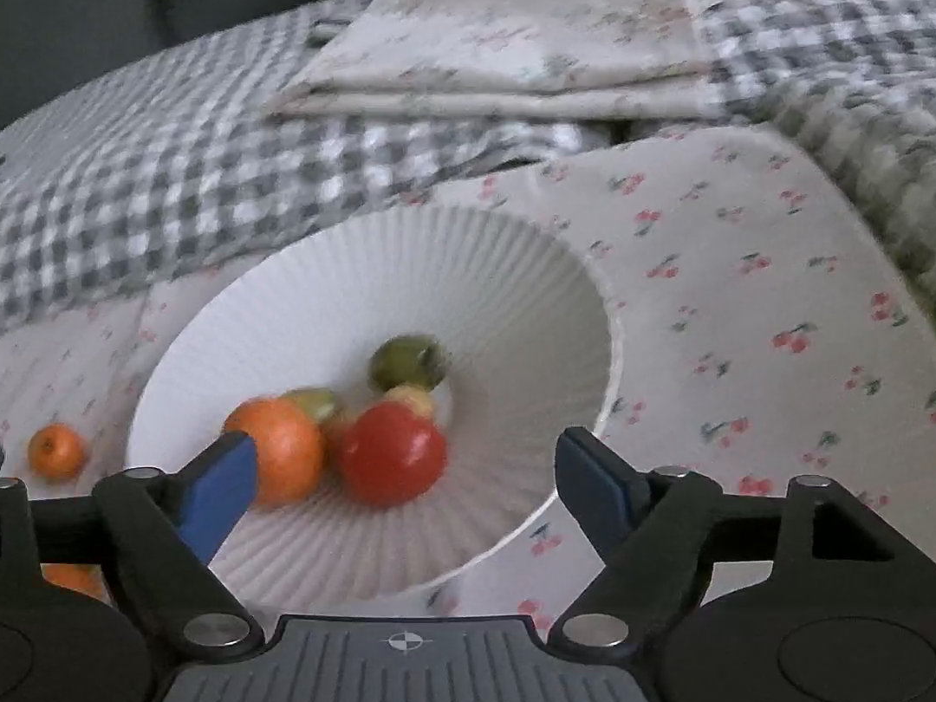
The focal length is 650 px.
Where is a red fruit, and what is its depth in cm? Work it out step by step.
Position in the image: (394, 451)
Opposite edges: (354, 422), (424, 492)
Size in the image = sqrt((424 - 354)^2 + (492 - 422)^2) = 99 px
Real size ≈ 3.6 cm
Distance from the camera = focal length * real size / size in the image = 650 * 3.6 / 99 = 23.6 cm
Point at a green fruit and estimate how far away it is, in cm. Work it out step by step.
Position in the image: (413, 360)
Opposite edges: (370, 364), (447, 362)
Size in the image = sqrt((447 - 370)^2 + (364 - 362)^2) = 77 px
Real size ≈ 3.4 cm
Distance from the camera = focal length * real size / size in the image = 650 * 3.4 / 77 = 28.7 cm
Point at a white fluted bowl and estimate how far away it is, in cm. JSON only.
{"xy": [515, 306], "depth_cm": 28.5}
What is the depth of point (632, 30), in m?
0.405
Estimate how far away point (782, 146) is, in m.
0.301
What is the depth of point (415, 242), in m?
0.333
